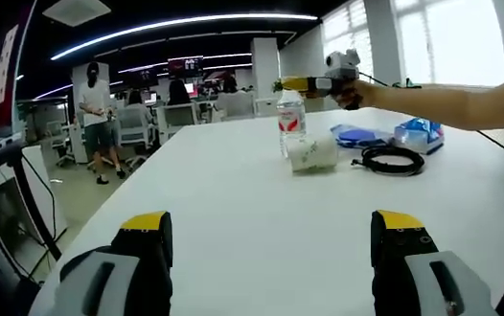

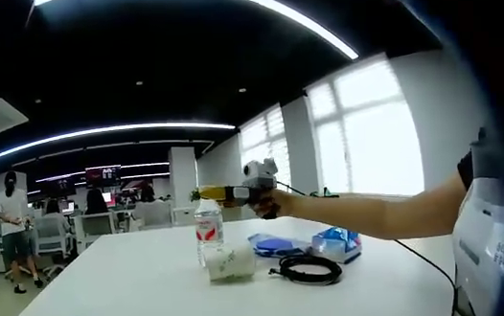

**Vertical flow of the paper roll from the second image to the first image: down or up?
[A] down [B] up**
B

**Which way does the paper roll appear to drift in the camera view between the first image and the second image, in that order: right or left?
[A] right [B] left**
B

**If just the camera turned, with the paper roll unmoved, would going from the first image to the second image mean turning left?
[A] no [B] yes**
A

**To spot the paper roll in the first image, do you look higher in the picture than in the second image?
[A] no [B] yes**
B

